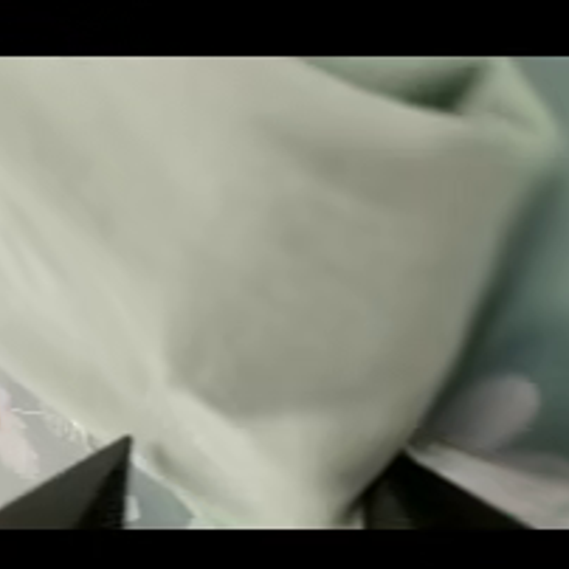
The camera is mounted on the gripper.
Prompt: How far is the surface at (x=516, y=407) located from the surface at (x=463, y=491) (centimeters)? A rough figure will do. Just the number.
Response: 3

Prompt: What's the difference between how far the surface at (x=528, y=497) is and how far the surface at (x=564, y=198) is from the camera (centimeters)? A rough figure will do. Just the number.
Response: 4

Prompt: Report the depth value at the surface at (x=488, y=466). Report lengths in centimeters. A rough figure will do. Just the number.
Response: 15

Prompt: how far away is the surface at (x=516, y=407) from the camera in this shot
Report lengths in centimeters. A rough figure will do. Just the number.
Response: 14

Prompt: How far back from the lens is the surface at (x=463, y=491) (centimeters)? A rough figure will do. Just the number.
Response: 15

